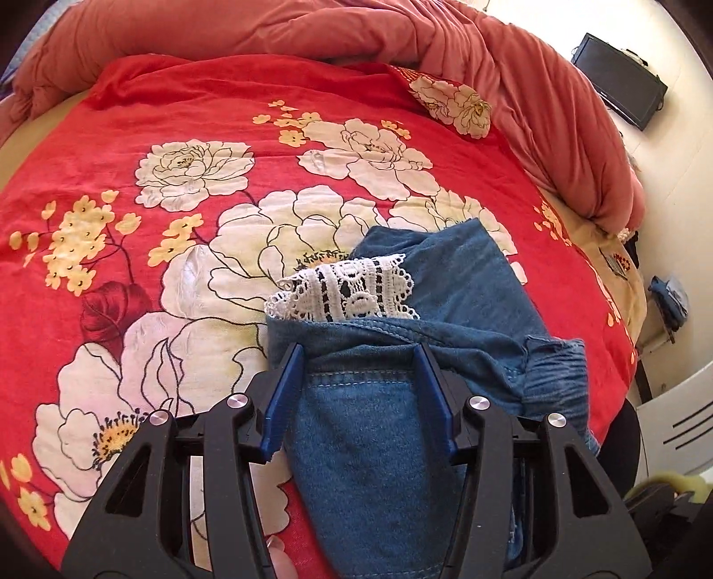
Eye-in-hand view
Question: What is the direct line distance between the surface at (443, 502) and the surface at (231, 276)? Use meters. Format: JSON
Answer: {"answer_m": 0.152}

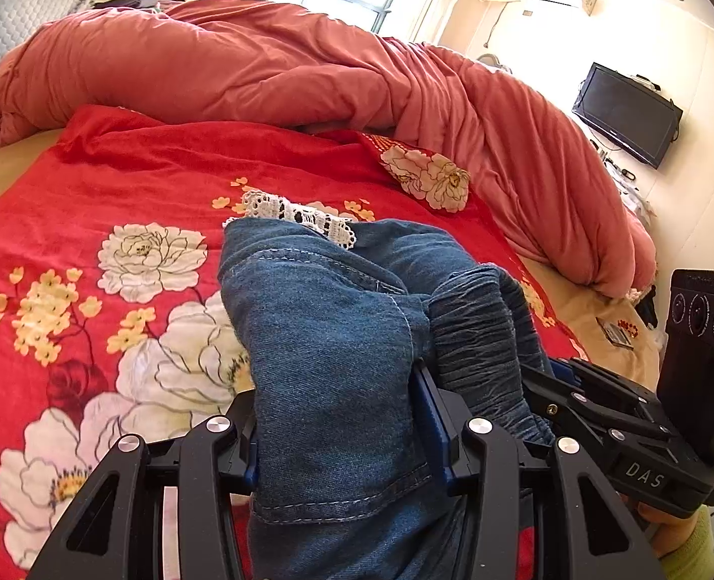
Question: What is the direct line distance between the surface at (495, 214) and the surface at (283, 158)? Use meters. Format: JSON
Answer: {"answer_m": 0.405}

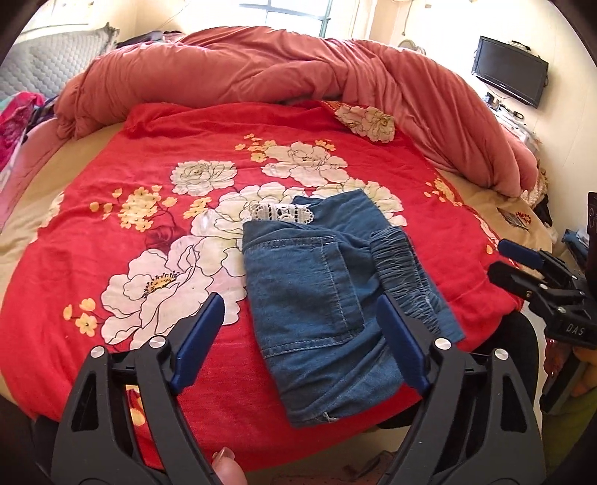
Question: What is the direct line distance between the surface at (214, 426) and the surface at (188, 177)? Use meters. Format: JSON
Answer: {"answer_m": 0.337}

